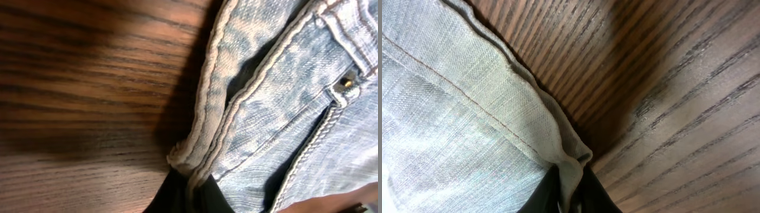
Query: Does the gap between the lens and the waistband at (195, 160) exceed 0.044 m? (Y/N)
Result: Y
Query: Which would the camera see as farther away: the spot at (265, 31) or the spot at (294, 171)?
Result: the spot at (294, 171)
Query: The spot at (21, 188) is how far from the camera?
Result: 0.071 m
Query: For the spot at (321, 138) and the spot at (131, 198), whose distance to the camera is larger?
Result: the spot at (321, 138)
Query: Estimate the distance from the camera to the spot at (100, 120).
Result: 0.066 m
